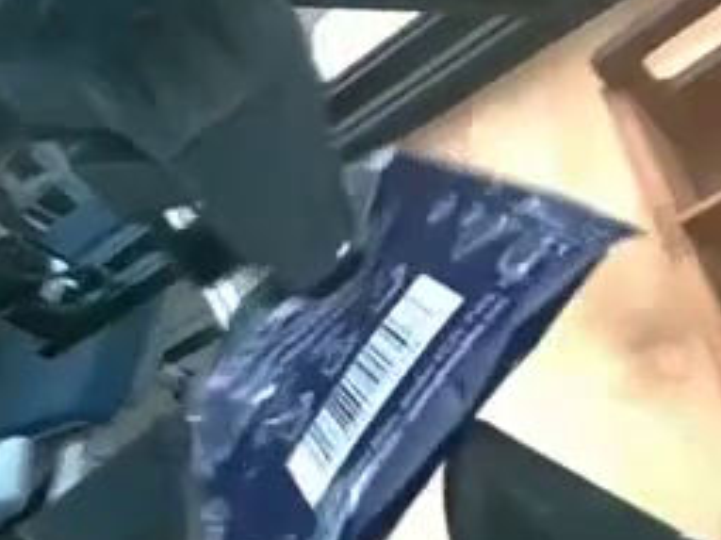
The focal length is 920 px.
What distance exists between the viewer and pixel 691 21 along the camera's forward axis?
34.8cm

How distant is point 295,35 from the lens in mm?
164

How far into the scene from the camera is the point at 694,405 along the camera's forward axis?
1.090 ft

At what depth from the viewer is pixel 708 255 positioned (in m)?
0.316

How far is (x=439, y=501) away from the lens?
1.264 feet

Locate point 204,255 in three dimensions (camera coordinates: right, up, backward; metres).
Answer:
(-0.043, 0.004, -0.248)

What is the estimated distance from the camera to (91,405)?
1362mm

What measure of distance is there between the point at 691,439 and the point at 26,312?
1.695 feet

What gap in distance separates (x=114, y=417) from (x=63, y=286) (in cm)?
74.9

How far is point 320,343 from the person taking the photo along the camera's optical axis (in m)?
0.139

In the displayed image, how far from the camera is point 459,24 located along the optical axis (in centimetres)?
52.4

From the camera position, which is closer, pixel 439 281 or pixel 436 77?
pixel 439 281

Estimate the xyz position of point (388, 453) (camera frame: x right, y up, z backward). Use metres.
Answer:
(0.003, -0.023, -0.113)

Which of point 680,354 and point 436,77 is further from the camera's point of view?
point 436,77

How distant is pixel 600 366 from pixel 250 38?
0.245 meters

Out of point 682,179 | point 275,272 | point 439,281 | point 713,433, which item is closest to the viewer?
point 439,281

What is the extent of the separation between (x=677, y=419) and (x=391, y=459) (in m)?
0.247

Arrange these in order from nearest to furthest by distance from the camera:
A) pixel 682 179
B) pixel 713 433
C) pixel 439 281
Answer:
1. pixel 439 281
2. pixel 713 433
3. pixel 682 179

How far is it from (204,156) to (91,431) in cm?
132.6

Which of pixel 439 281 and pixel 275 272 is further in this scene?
pixel 275 272

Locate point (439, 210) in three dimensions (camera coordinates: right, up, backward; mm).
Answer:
(11, 9, -137)

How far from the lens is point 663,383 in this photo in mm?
346
